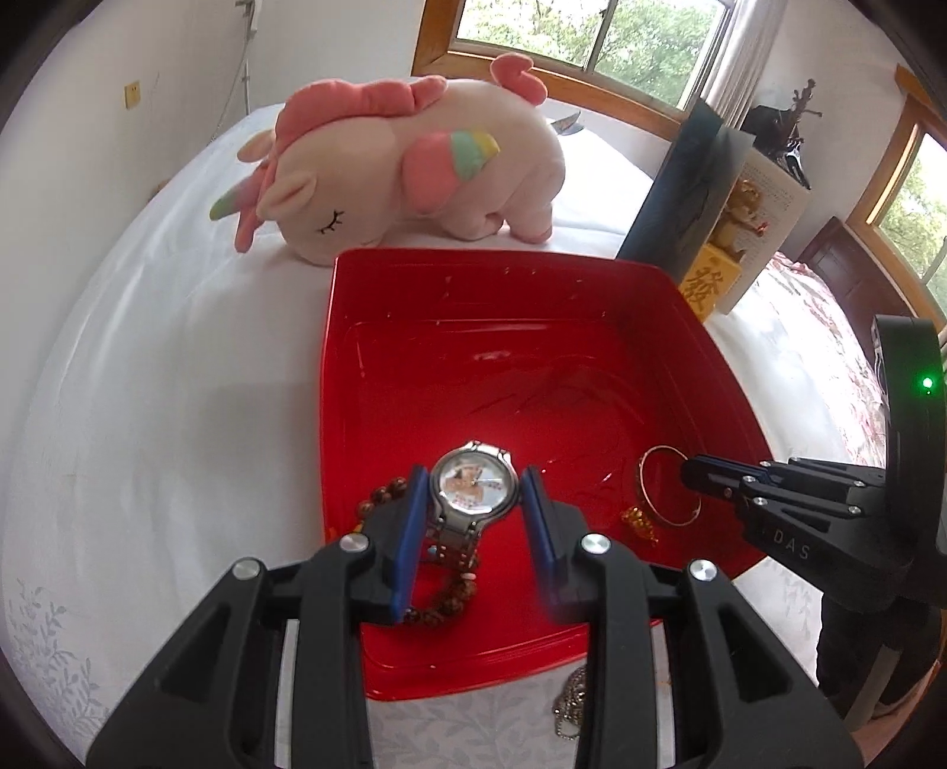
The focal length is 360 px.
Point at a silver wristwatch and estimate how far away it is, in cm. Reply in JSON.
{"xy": [474, 484], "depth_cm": 11.4}
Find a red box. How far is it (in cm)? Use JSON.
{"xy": [573, 364], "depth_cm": 27.3}
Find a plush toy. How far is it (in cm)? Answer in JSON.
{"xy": [468, 156], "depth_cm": 22.4}
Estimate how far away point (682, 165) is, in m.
0.212
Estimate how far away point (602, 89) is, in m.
1.256
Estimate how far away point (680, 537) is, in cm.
20.4
